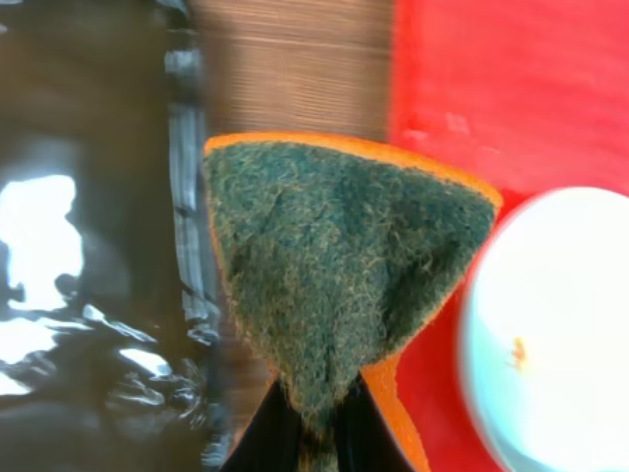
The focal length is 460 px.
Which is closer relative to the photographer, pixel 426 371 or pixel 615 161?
pixel 426 371

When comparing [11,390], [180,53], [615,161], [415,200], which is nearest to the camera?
[415,200]

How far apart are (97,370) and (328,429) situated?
6.47 inches

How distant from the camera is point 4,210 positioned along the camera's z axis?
200 mm

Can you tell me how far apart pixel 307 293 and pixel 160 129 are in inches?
6.56

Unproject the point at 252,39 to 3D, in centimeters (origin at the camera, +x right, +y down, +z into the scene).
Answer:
(-3.3, -10.4, 24.1)

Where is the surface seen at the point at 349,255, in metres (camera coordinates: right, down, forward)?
(0.006, 0.004, 0.083)

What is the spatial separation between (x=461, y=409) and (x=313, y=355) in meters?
0.209

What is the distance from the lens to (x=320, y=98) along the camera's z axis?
0.248 meters

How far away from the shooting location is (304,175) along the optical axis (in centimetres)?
8.7

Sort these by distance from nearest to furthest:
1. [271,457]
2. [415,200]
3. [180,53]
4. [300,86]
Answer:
[271,457]
[415,200]
[180,53]
[300,86]

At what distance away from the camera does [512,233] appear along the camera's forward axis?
0.882 feet

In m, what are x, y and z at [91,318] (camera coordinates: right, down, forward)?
(-0.100, 0.037, 0.206)

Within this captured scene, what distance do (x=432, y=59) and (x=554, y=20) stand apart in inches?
3.94

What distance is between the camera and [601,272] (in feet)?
0.928

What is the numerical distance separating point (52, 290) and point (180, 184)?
0.240ft

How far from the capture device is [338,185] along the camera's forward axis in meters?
0.086

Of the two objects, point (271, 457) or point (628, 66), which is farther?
point (628, 66)

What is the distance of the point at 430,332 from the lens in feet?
0.827

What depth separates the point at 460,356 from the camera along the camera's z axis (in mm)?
256

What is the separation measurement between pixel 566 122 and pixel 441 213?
0.847 feet

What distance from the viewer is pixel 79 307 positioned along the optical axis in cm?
20.5

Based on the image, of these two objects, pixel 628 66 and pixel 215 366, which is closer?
pixel 215 366
